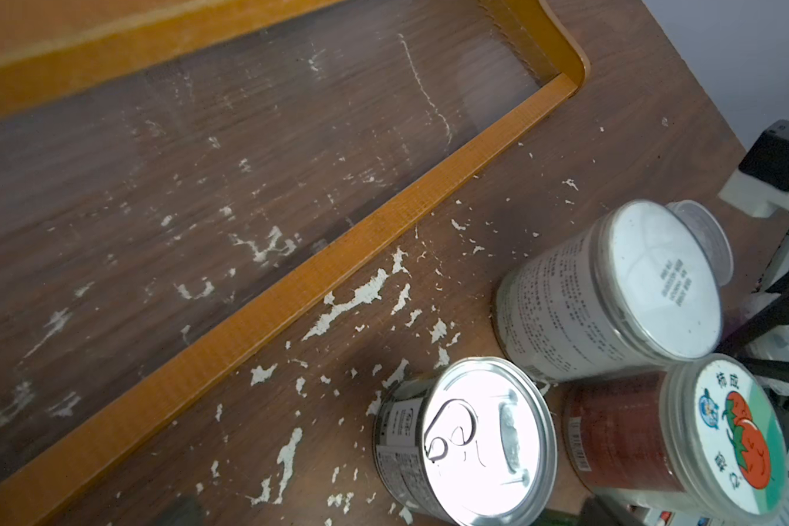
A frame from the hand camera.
the white-lidded jar seen at 610,305, width
A: 3.1 in
B: 4.6 in
-> A
Roughly how far is the lid seen at 489,445 from the white-lidded jar seen at 610,305 in the actual scene?
A: 6.1 in
B: 3.6 in
-> B
